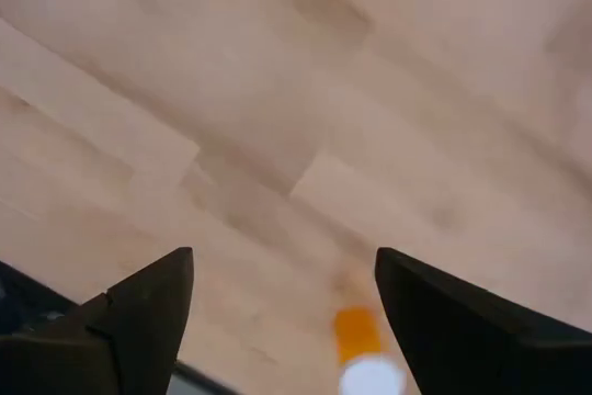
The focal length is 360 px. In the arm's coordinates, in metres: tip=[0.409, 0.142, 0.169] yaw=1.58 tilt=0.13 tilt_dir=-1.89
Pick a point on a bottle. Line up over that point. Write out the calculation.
Bottle: at (373, 376)
Going straight down, the gripper lands at: (297, 153)
Gap right in the image ≈ 0.061 m
Gap up in the image ≈ -0.146 m
Image right, in the arm's axes = (cos(yaw), sin(yaw)) = (cos(1.58), sin(1.58)) = (-0.009, 1.000)
Image up, in the arm's axes = (-sin(yaw), cos(yaw)) = (-1.000, -0.009)
Move = gap right × image right + gap up × image up = 0.061 × (-0.009, 1.000) + (-0.146) × (-1.000, -0.009) = (0.145, 0.062) m
New position = tip + move = (0.409, 0.142) + (0.145, 0.062) = (0.554, 0.204) m
Length of the move = √(0.145² + 0.062²) = 0.158 m
Lined up to begin with (within 0.02 m)? 0.158 ≥ 0.02, so no
